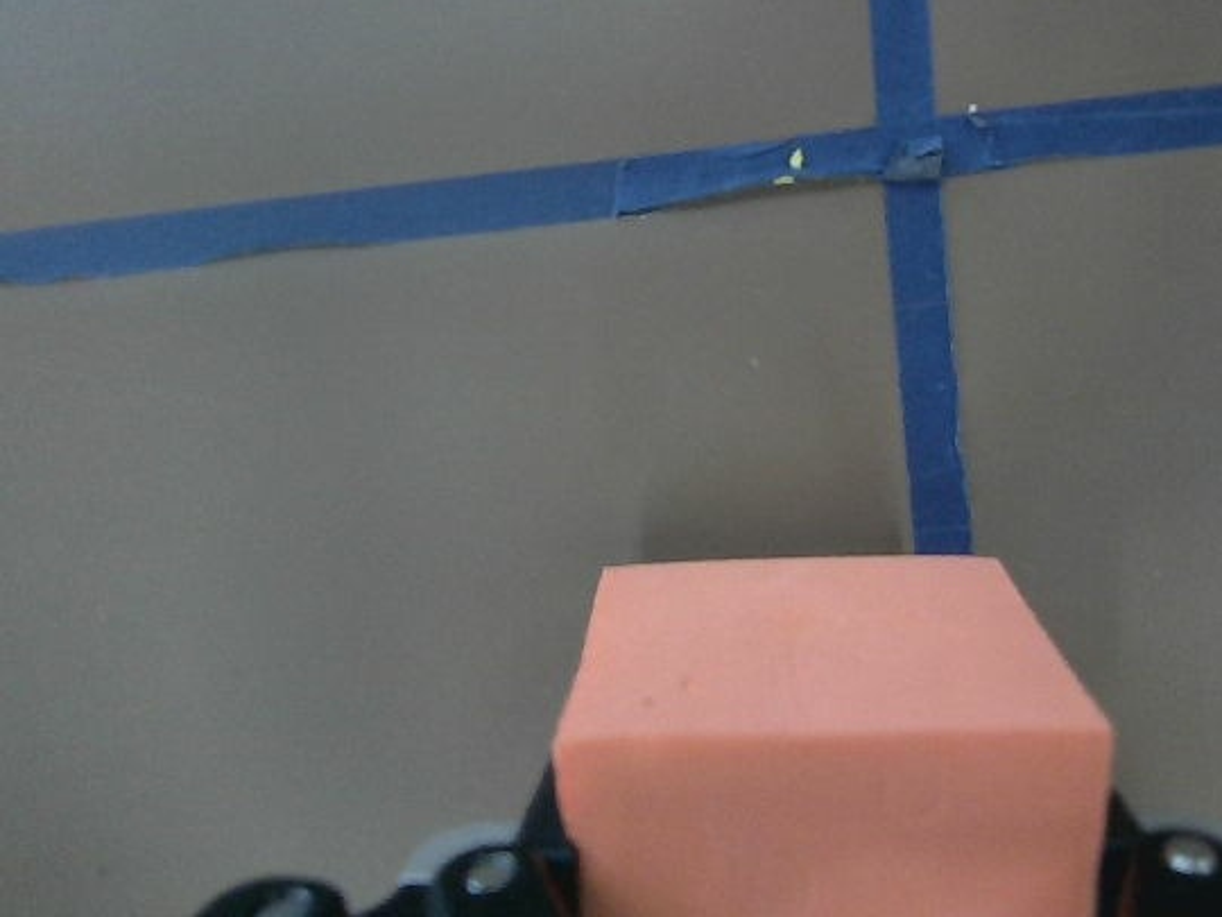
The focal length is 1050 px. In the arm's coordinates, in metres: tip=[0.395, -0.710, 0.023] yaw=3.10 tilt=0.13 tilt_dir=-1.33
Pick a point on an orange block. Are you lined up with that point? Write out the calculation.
Orange block: pixel (802, 736)
Where the gripper would land: (807, 755)
Gap right in the image ≈ -0.001 m
Gap up in the image ≈ 0.017 m
Image right, in the arm's axes = (cos(yaw), sin(yaw)) = (cos(3.10), sin(3.10)) = (-0.999, 0.042)
Image up, in the arm's axes = (-sin(yaw), cos(yaw)) = (-0.042, -0.999)
Move = gap right × image right + gap up × image up = -0.001 × (-0.999, 0.042) + 0.017 × (-0.042, -0.999) = (0.000, -0.017) m
New position = tip + move = (0.395, -0.710) + (0.000, -0.017) = (0.395, -0.727) m
Length of the move = √(0.000² + (-0.017)²) = 0.017 m
Lined up (within 0.02 m)? 0.017 < 0.02, so yes
